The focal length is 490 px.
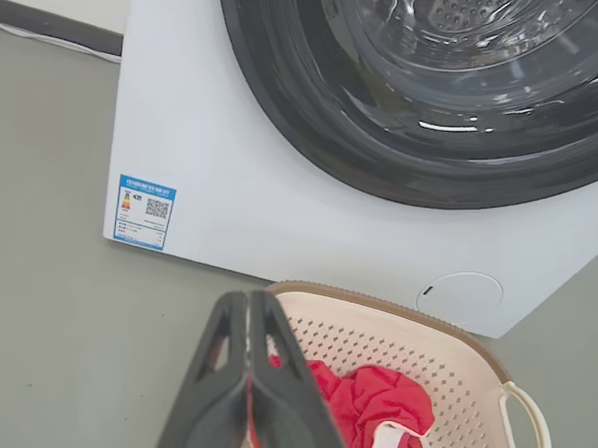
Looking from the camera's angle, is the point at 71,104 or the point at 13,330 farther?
the point at 71,104

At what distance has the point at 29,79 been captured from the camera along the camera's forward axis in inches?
33.36

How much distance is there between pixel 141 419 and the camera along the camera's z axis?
500 millimetres

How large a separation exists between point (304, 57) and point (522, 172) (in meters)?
0.254

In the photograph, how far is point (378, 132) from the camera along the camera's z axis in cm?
49.6

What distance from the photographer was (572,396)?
0.727m

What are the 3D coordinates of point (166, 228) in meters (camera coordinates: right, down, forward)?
(-0.171, 0.007, 0.612)

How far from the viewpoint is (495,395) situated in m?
0.513

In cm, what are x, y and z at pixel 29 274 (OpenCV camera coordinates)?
(-33.5, 6.4, 57.5)

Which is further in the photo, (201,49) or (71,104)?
(71,104)

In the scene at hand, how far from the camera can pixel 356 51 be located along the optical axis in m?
0.460

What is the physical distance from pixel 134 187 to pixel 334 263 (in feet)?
0.898

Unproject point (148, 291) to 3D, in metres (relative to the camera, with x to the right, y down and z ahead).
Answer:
(-0.196, 0.088, 0.615)

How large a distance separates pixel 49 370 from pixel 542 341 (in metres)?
0.709

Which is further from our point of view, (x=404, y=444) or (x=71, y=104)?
(x=71, y=104)

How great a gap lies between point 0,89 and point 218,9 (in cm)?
58.8

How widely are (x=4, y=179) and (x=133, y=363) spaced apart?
34.9cm

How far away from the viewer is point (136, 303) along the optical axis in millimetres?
597

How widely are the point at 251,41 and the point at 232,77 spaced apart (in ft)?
0.169

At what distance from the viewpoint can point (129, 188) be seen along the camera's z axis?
0.567 metres

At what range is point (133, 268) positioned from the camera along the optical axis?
0.633m
